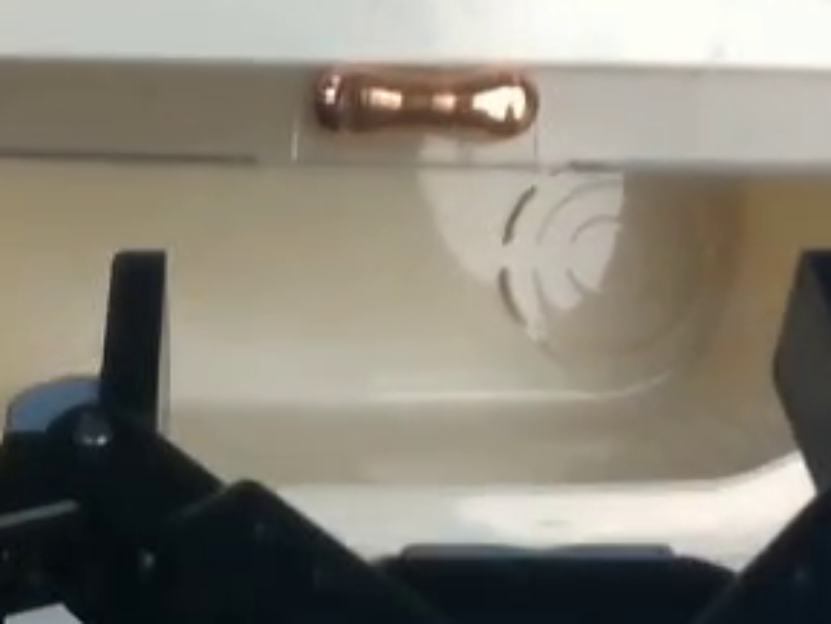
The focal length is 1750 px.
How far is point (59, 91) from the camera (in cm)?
33.9
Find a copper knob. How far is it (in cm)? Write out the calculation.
Pixel: (431, 102)
Edge pixels: (312, 95), (537, 106)
Size in the image = √((537 - 312)² + (106 - 95)²) = 225 px
Physical size ≈ 4.3 cm
Depth = focal length · physical size / size in the image = 1750 · 4.3 / 225 = 33.4 cm
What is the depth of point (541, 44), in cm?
33.5
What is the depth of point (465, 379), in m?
0.61
